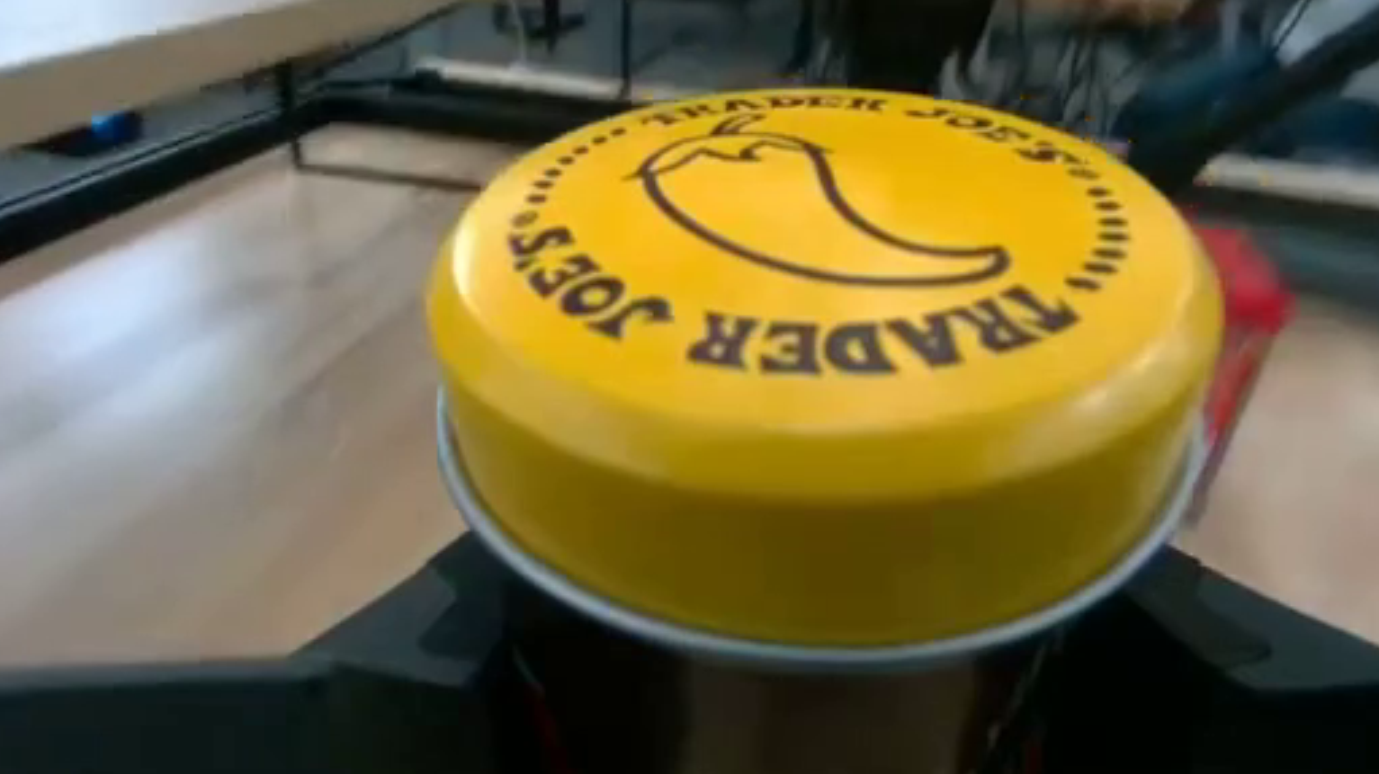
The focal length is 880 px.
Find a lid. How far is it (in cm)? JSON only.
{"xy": [829, 311], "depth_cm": 5.6}
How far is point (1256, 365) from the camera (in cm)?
25.2
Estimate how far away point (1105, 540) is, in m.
0.06
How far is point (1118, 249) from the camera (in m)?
0.06
